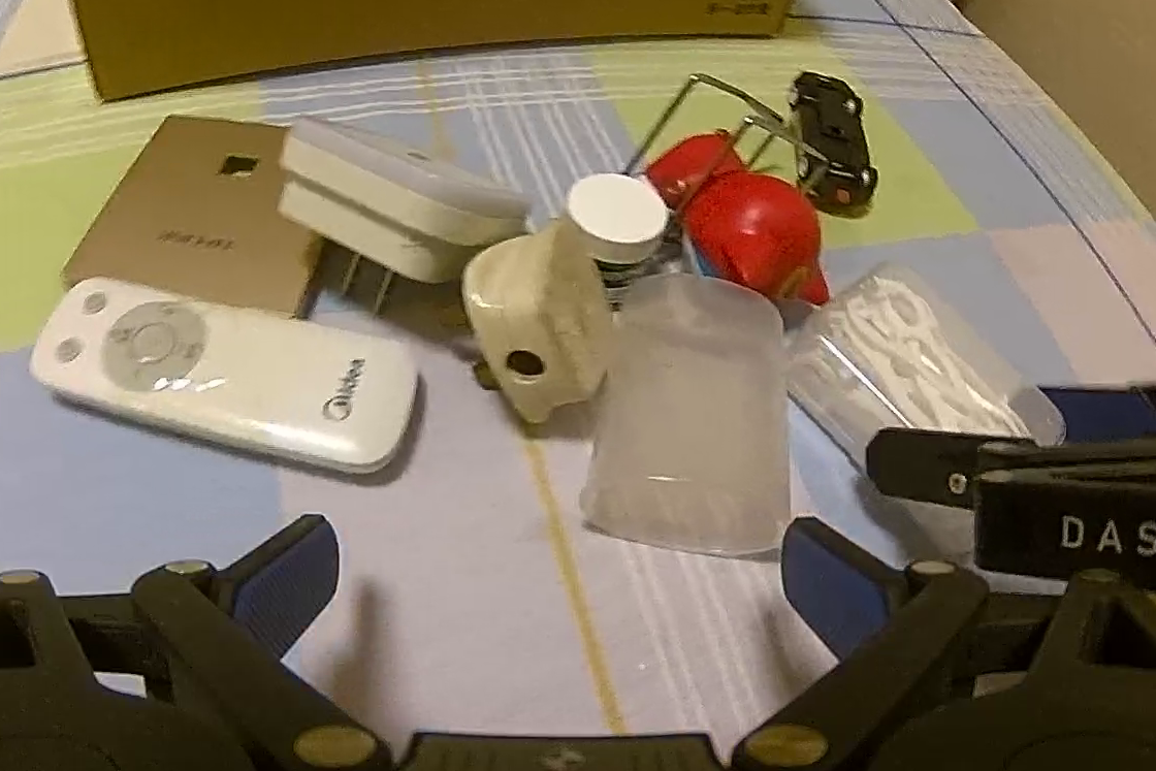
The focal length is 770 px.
(1) The white remote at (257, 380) would vanish from the frame earliest under a pan in which direction, right or left?
Solution: Right
(2) Does the white remote fall inside the right half of the frame?
Solution: No
